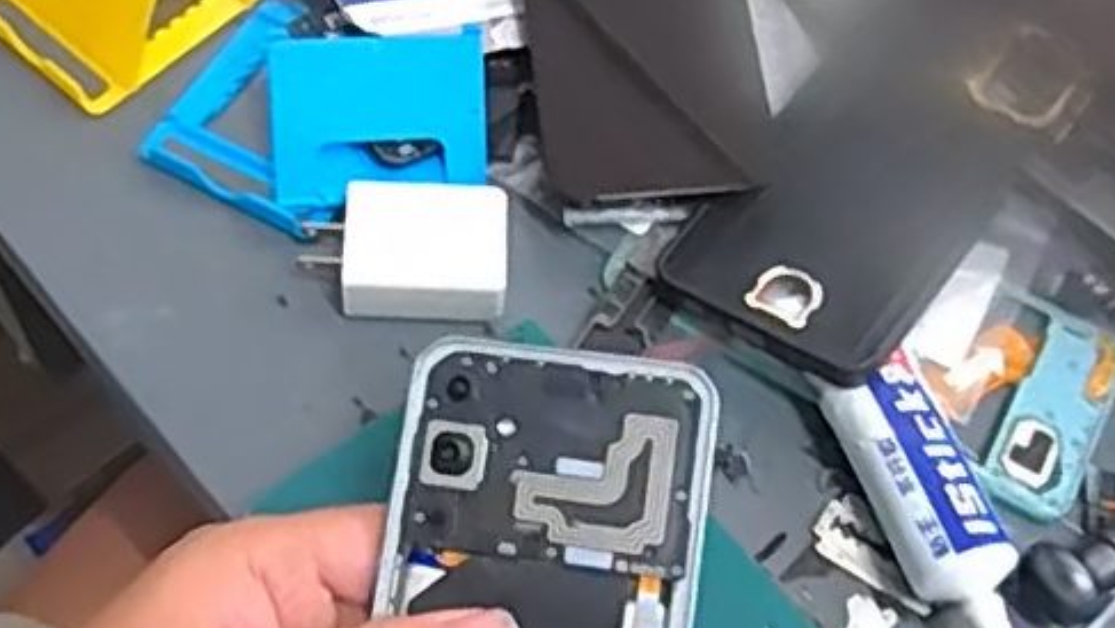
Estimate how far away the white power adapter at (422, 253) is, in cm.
41.0
